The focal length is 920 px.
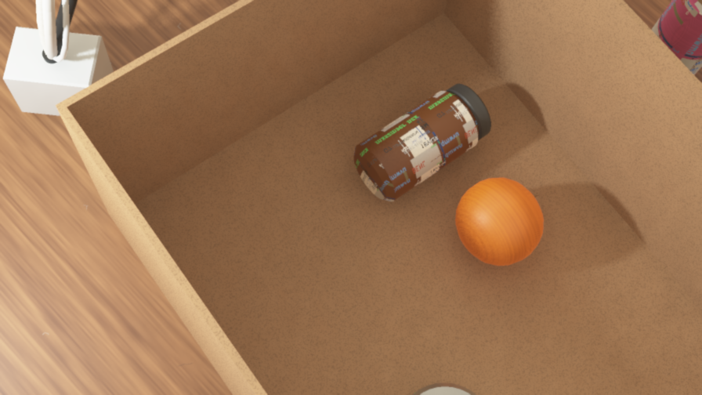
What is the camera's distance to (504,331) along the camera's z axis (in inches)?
32.62

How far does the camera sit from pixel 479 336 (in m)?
0.825

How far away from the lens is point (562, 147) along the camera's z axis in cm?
89.9

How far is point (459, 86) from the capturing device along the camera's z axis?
85.9cm

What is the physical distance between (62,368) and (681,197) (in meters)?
0.551

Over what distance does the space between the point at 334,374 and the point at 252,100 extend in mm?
255

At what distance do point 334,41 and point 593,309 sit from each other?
342mm

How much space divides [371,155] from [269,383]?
21.9 cm

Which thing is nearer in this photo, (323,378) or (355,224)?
(323,378)

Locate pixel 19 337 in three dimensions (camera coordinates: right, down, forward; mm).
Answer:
(-288, 122, 798)

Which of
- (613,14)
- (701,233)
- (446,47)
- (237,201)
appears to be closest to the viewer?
(613,14)

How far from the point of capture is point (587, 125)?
83.9 cm

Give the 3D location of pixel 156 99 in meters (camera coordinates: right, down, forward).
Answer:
(-0.152, -0.077, 0.712)

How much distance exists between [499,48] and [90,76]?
1.270ft

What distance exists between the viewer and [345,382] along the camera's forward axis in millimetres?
801

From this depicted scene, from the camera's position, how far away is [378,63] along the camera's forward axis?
920 millimetres

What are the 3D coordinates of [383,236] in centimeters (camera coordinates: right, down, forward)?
(3.0, 3.6, 85.4)

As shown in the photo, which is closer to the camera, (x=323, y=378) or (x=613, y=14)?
(x=613, y=14)

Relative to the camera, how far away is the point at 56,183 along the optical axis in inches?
33.54

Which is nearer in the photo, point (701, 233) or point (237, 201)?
point (701, 233)

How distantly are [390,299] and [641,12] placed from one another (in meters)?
0.420

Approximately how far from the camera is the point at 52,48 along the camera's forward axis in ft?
2.541

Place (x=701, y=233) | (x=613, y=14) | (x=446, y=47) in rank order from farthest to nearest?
(x=446, y=47), (x=701, y=233), (x=613, y=14)
